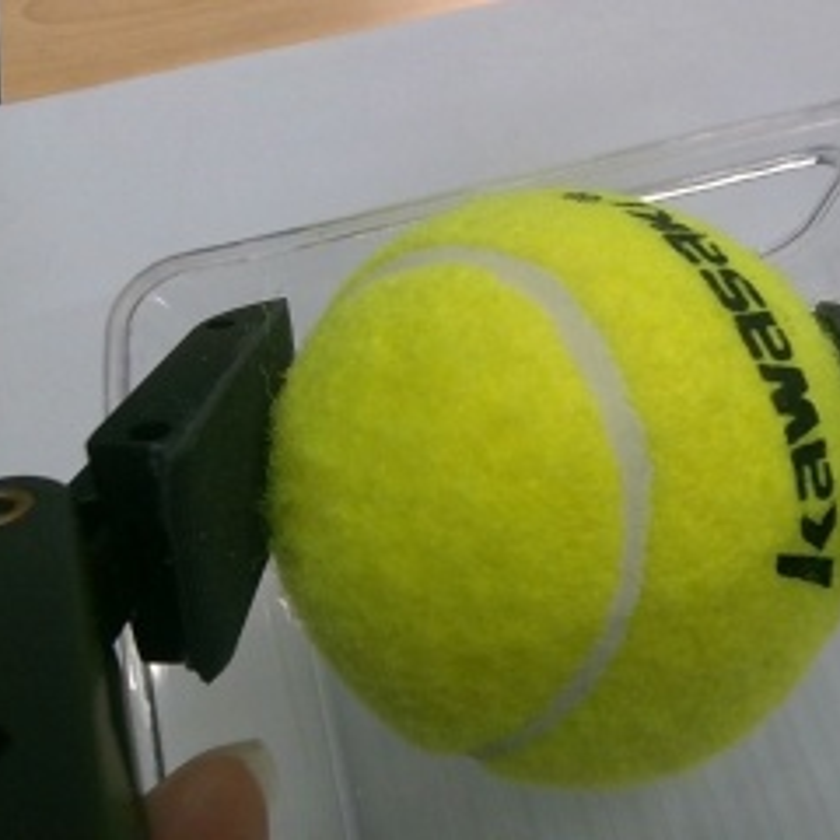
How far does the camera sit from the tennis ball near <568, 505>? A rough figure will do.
7 centimeters
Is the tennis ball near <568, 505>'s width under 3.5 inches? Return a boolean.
true
